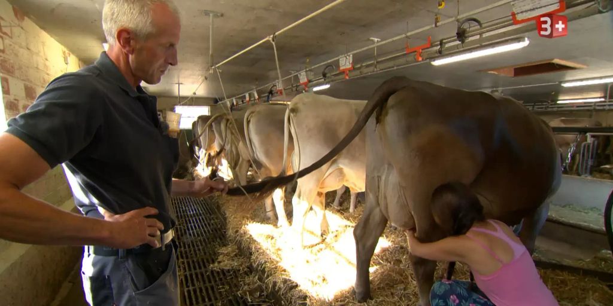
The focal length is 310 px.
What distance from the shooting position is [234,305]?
9.36 feet

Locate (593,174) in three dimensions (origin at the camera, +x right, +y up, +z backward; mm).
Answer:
(4577, -339, -4910)

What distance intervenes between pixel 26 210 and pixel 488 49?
14.9 ft

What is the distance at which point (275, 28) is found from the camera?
4.89m

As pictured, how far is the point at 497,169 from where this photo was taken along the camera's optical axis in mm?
2088

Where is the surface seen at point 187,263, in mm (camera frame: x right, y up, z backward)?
(-1439, -1338, -3709)

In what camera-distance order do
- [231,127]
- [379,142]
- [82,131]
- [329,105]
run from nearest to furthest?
[82,131] < [379,142] < [329,105] < [231,127]

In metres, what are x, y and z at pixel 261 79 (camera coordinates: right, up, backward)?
(-1.46, 2.38, -9.98)

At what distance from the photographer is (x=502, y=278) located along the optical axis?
4.95ft

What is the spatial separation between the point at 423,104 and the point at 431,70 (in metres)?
7.53

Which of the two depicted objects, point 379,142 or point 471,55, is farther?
point 471,55

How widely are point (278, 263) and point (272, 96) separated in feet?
23.3

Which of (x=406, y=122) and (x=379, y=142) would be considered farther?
(x=379, y=142)

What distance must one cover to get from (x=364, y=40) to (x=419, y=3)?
1662mm

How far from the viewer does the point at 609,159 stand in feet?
17.3

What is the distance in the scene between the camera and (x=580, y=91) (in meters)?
11.7

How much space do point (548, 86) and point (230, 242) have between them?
12.2 meters

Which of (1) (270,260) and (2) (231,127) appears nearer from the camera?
(1) (270,260)

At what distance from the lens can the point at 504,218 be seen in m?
2.33

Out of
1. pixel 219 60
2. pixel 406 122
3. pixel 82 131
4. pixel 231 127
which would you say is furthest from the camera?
pixel 219 60

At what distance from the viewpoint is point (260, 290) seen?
10.1 feet

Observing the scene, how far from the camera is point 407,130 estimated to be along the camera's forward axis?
1913 millimetres

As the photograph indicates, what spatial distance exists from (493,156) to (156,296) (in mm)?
2074
